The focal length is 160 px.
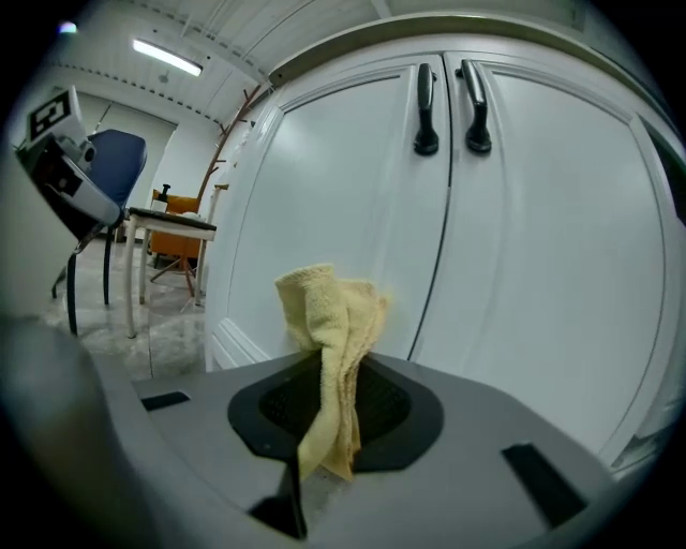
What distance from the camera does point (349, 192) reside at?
0.123 meters

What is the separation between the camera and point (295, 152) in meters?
0.165

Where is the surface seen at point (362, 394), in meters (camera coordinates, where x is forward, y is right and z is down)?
(0.082, 0.011, 0.072)

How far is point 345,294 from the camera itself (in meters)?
0.099

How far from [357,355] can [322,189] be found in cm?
13.7

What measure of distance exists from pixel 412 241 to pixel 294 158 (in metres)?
0.169

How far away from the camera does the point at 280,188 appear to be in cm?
16.9

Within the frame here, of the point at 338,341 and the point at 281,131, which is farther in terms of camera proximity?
the point at 281,131

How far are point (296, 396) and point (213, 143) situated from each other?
4.517 metres

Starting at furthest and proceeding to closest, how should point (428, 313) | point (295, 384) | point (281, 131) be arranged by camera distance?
point (281, 131)
point (428, 313)
point (295, 384)

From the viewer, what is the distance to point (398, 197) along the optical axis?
0.338ft

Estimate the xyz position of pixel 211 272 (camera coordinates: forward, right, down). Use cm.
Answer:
(24.3, -23.7, 0.1)

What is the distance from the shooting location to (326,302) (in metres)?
0.096

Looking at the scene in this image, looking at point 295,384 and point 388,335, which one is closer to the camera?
point 295,384

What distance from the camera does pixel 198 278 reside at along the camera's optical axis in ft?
2.322

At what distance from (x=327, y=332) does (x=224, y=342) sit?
222mm

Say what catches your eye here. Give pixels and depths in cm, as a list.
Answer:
- cloth (333, 418): 8.6 cm

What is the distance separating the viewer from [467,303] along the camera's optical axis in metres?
0.078
